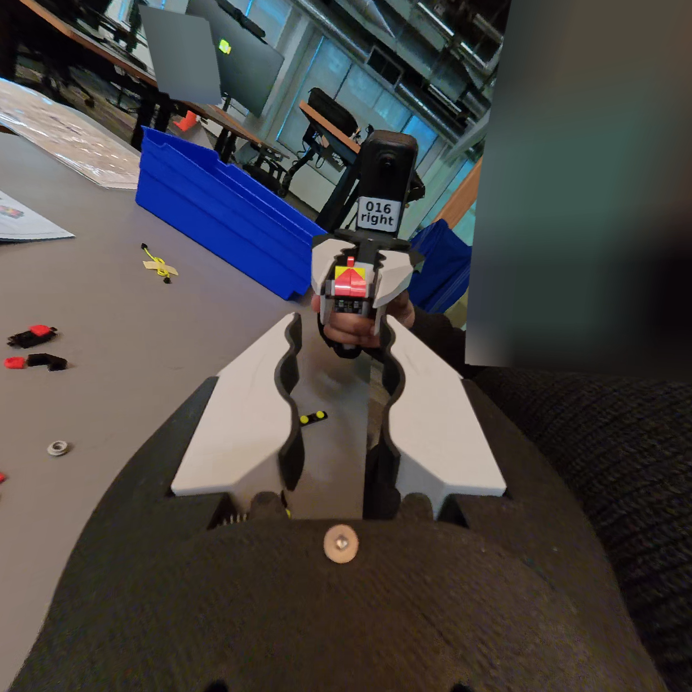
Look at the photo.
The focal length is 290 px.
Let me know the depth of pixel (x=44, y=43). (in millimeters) about 1619 mm
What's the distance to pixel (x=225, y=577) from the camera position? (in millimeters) about 46 mm
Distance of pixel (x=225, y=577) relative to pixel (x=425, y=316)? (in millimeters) about 368 mm
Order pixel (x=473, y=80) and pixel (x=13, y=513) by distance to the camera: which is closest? pixel (x=13, y=513)
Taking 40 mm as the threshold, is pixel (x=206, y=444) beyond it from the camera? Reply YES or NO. YES
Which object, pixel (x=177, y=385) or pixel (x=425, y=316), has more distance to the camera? pixel (x=425, y=316)
